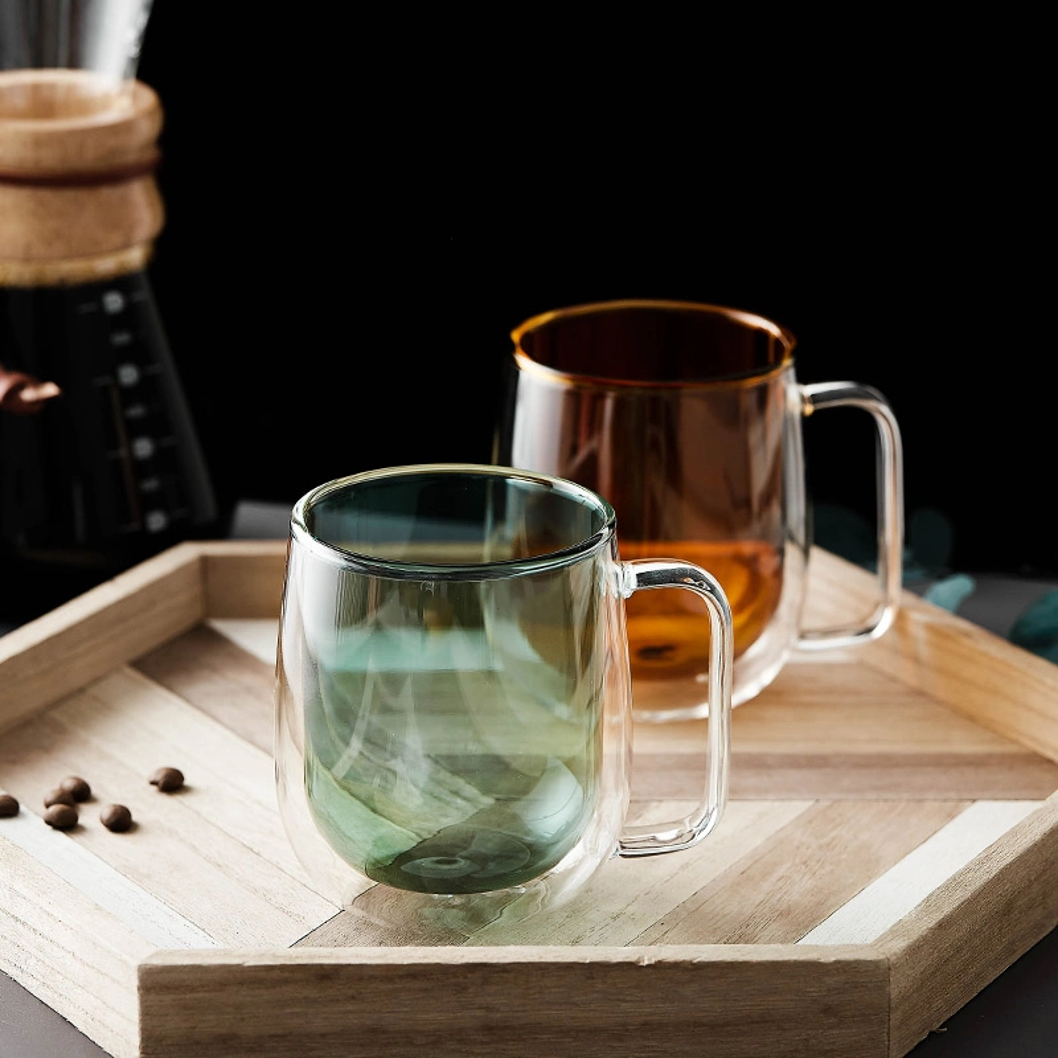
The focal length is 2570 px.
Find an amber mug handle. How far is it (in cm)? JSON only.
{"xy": [885, 509], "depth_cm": 76.5}
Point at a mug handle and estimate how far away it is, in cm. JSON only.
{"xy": [716, 714], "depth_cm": 62.9}
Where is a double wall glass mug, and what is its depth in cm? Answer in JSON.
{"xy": [470, 691], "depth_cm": 59.3}
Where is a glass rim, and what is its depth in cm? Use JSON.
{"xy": [451, 569], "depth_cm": 58.2}
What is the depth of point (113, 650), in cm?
75.8
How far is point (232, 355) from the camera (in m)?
0.955
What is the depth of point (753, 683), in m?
0.743
